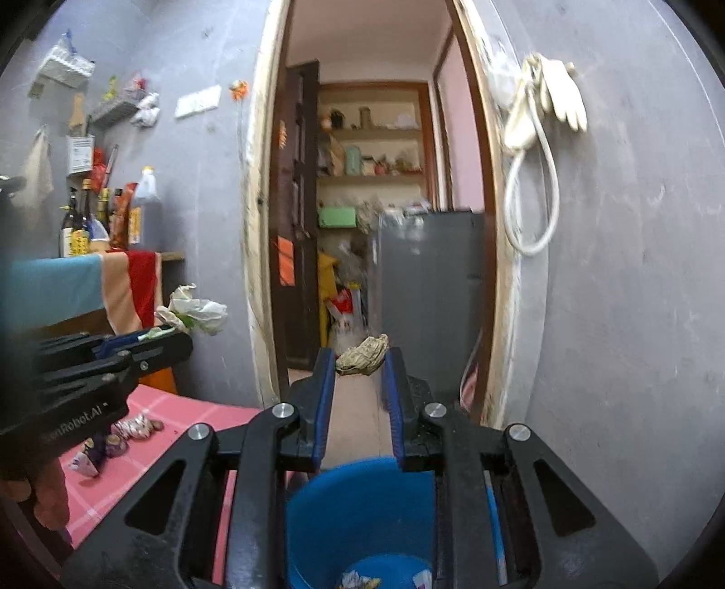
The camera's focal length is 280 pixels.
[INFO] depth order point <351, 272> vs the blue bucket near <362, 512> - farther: Point <351, 272>.
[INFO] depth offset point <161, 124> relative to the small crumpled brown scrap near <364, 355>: 530 mm.
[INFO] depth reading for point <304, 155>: 1470 mm.
